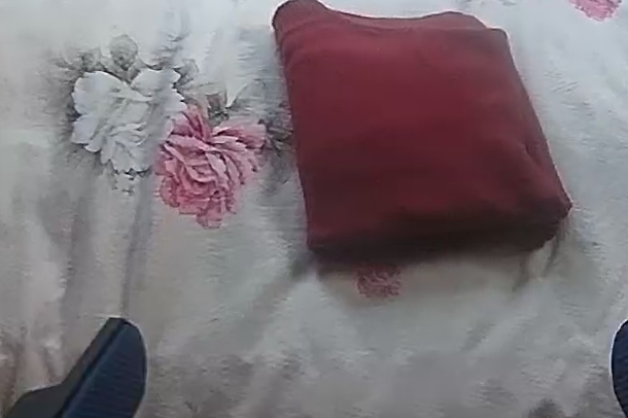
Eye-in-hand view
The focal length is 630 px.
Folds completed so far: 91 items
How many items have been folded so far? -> So far, 91 items have been folded.
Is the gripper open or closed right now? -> The gripper is open, with its two fingers spread wide apart.
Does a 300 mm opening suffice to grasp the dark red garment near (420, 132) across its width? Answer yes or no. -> yes
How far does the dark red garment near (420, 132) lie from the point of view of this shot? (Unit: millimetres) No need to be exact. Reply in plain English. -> It's about 573 mm away.
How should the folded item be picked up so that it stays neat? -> Grip it gently through all its layers and keep it level so that it doesn't unfold.
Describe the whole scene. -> A neatly folded piece of dark red fabric lies on a pale cloth printed with pink and white flowers. Dark gripper fingers show at the lower left and lower right edges of the view.
